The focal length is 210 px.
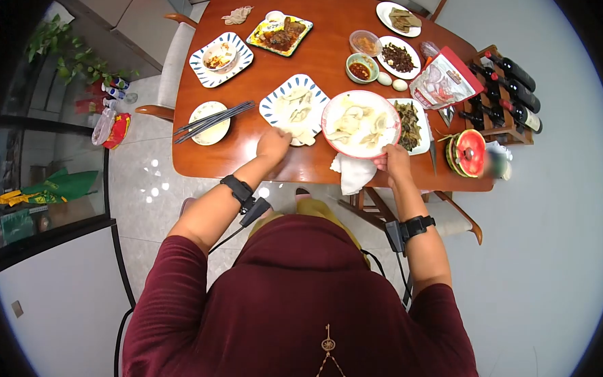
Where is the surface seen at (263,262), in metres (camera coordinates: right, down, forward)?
(-0.061, 0.117, 0.310)

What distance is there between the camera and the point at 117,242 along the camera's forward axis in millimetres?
1220

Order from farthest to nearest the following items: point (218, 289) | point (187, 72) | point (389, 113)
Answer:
1. point (187, 72)
2. point (389, 113)
3. point (218, 289)

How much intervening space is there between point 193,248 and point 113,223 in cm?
177.9

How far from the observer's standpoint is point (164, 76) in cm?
53.1

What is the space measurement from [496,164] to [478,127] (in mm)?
185

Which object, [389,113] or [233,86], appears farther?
[233,86]

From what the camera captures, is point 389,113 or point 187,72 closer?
point 389,113

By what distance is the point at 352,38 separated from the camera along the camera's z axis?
1.801 feet

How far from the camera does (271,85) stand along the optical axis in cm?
57.5

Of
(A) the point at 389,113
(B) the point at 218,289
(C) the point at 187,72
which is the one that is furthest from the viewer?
(C) the point at 187,72

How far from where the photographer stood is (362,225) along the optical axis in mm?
1450

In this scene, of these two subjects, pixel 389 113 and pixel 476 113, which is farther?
pixel 476 113

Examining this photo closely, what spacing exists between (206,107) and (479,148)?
91.5 cm

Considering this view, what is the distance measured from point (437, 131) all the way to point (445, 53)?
307 millimetres

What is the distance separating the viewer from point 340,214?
142.4cm

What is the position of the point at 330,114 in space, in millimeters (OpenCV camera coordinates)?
(77, -198, 534)

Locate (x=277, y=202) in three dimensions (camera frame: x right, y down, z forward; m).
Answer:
(-0.153, 0.092, 1.352)

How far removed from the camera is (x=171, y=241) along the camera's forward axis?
26.6 cm

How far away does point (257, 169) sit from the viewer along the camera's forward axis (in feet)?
1.34

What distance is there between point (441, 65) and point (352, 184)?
47.6cm

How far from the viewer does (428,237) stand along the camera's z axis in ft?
1.14

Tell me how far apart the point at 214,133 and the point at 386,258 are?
5.052ft
